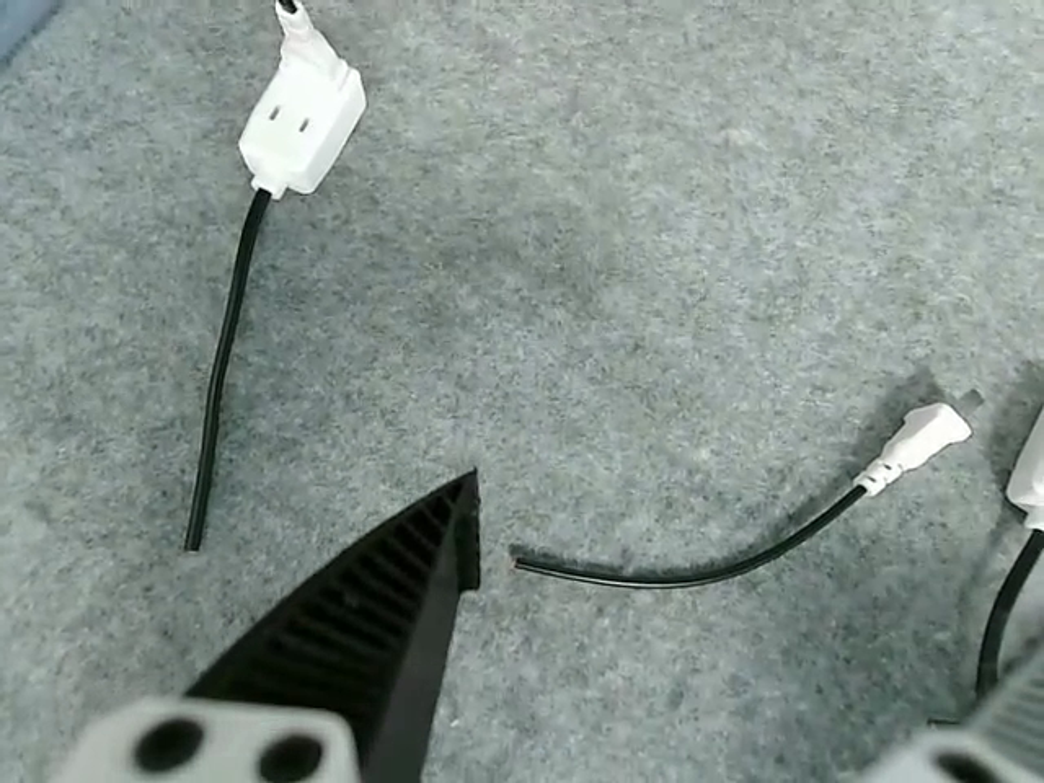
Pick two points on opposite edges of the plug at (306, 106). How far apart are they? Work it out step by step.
Real size ≈ 5.3 cm
Edge pixels: (284, 191), (324, 39)
Size in the image = √((324 - 284)² + (191 - 39)²) = 157 px
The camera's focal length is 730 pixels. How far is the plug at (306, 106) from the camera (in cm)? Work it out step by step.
Depth = focal length × real size / size in the image = 730 × 5.3 / 157 = 24.6 cm
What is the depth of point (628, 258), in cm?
27.9
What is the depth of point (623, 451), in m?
0.256
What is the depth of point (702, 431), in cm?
26.0
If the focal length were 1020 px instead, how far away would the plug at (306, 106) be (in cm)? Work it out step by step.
Depth = focal length × real size / size in the image = 1020 × 5.3 / 157 = 34.4 cm
